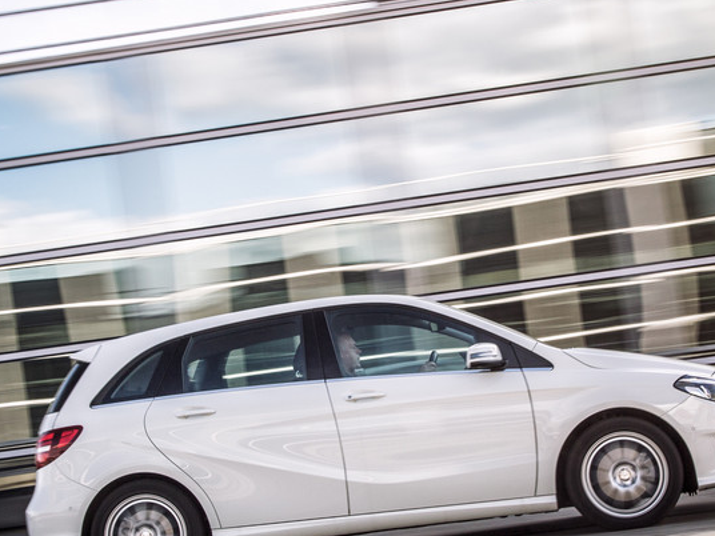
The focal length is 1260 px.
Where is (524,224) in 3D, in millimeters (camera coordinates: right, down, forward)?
(2264, -584, 17099)

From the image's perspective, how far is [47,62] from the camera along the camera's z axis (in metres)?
17.5

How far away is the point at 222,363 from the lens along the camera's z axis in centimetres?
766

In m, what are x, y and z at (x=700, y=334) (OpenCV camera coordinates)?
(4.61, 0.89, 16.96)

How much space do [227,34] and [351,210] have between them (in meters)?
3.00

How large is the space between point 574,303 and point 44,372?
7255 millimetres

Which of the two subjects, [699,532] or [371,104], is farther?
[371,104]

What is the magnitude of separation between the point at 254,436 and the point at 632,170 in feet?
35.6

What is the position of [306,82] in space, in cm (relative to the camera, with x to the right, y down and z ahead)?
(-71, -256, 1743)

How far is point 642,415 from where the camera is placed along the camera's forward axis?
24.2ft

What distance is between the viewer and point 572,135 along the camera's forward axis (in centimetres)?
1719

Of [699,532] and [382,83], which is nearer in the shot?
[699,532]

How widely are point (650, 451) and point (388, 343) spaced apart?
1.66m

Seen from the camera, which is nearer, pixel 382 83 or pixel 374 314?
pixel 374 314

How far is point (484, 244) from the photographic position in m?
17.1

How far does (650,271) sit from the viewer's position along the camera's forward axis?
55.9 feet

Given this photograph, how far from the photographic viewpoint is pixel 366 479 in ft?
24.0

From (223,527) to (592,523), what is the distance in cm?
221

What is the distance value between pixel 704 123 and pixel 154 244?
7.64 m

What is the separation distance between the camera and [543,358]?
7.56 metres

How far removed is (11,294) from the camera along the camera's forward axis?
1723 cm
